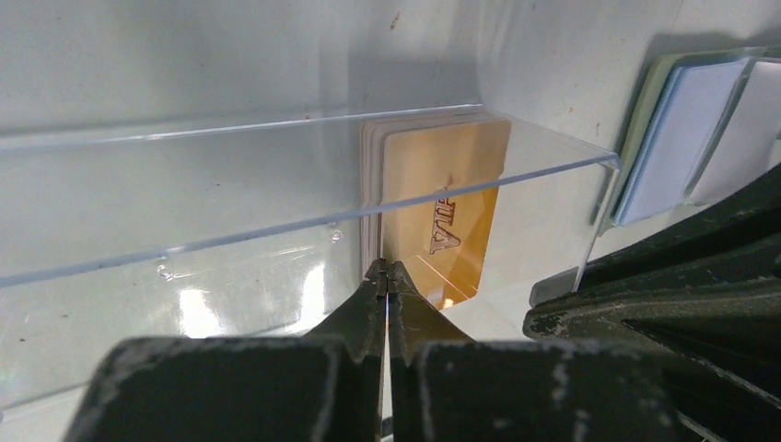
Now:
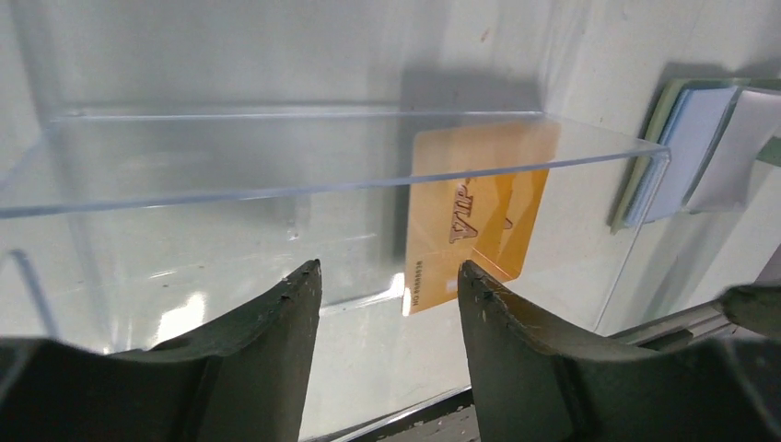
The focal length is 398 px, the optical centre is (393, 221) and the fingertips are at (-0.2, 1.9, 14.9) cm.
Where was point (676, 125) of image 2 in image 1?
[668, 109]
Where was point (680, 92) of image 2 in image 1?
[671, 71]
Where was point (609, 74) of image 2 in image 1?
[573, 54]
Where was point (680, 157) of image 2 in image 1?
[676, 145]
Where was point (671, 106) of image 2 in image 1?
[661, 87]
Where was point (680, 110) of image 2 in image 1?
[672, 91]
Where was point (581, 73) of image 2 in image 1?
[534, 55]
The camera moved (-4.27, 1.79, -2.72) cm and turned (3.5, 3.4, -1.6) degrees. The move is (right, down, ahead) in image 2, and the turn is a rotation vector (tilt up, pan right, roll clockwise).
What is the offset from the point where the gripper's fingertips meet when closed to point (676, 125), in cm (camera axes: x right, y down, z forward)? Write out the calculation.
Same point in image 1: (668, 109)
Lens distortion: small
Corrected for the turn = (668, 109) rotated by (-3.5, -3.4, 1.6) degrees = (633, 145)
Disparity in x = 633 - 676 = -43 px
Pixels from centre = 633 - 393 = 240 px
Depth = (focal length × move right - pixels from centre × move ahead) / disparity = (398 × (-4.27) - 240 × (-2.72)) / (-43) = (-1699.46 - (-652.8)) / (-43) = -1046.66 / (-43) = 24.3 cm
Right of the camera ≈ 17.5 cm
Down from the camera ≈ -6.0 cm
From the fingertips = (right, down, depth) - fingertips = (17.5, -6.0, 24.3) - (-0.2, 1.9, 14.9) = (17.7, -7.9, 9.4) cm
Between the fingers? no
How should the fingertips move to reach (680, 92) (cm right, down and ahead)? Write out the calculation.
Same point in image 1: (671, 71)
Lens distortion: small
Corrected for the turn = (671, 71) rotated by (-3.5, -3.4, 1.6) degrees = (636, 110)
Disparity in x = 636 - 680 = -44 px
Pixels from centre = 636 - 393 = 243 px
Depth = (focal length × move right - pixels from centre × move ahead) / disparity = (398 × (-4.27) - 243 × (-2.72)) / (-44) = (-1699.46 - (-660.96)) / (-44) = -1038.5 / (-44) = 23.6 cm
Right of the camera ≈ 17.3 cm
Down from the camera ≈ -7.8 cm
From the fingertips = (right, down, depth) - fingertips = (17.3, -7.8, 23.6) - (-0.2, 1.9, 14.9) = (17.5, -9.7, 8.7) cm
Between the fingers? no
